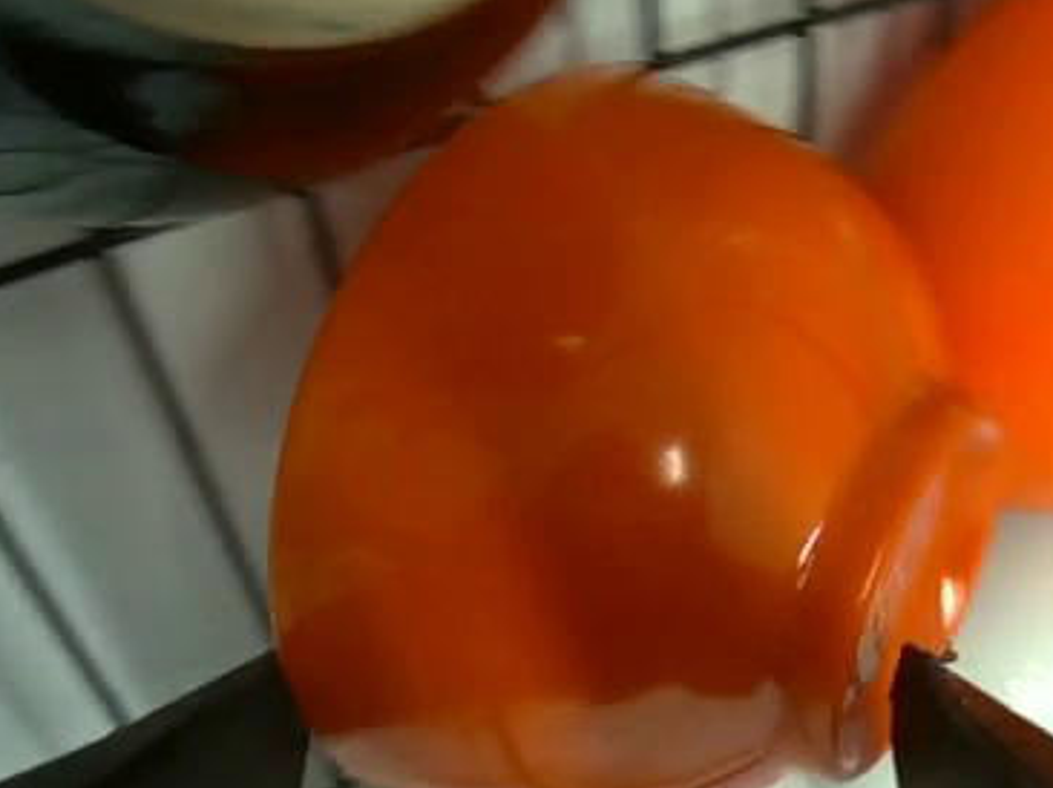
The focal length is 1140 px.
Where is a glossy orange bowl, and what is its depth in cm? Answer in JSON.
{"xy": [634, 484], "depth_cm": 11.9}
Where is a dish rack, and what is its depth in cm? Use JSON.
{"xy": [769, 56], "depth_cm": 18.5}
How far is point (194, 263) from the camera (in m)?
0.160
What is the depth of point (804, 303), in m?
0.124
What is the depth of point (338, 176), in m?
0.100
